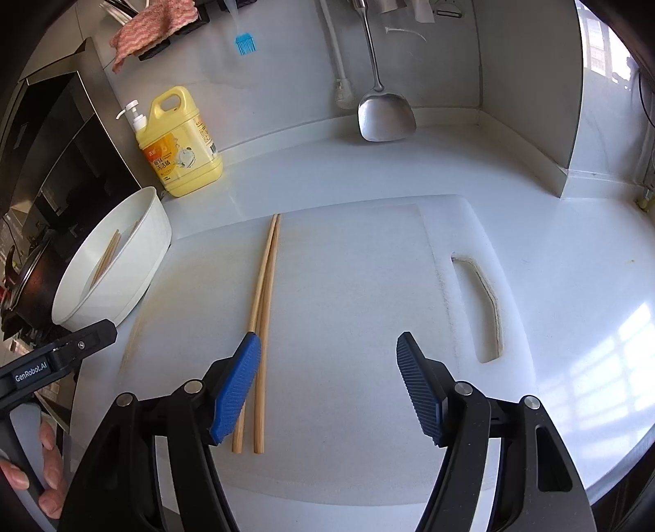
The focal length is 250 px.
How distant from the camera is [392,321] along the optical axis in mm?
176

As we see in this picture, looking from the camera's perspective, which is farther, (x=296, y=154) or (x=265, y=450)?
(x=296, y=154)

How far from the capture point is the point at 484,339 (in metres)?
0.152

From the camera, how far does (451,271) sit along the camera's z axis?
0.189 metres

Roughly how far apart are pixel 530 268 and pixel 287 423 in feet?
0.800

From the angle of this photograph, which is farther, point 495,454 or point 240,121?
point 240,121

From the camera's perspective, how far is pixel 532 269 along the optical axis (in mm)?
180

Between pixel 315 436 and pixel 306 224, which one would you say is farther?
pixel 306 224

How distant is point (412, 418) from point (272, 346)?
0.113 metres

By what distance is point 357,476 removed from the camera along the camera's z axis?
4.62 inches

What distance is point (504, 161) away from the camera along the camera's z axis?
0.290 meters

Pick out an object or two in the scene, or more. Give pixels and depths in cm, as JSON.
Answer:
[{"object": "white cutting board", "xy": [348, 409], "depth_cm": 14.5}]

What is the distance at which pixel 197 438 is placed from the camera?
0.051 metres

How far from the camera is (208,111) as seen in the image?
1.252 ft

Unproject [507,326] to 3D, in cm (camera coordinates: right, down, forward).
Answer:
(13.3, 3.5, 15.1)

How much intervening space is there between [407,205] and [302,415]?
0.719 feet

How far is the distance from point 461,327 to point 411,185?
19.4cm

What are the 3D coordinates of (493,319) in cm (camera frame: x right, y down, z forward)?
(12.4, 3.0, 15.8)
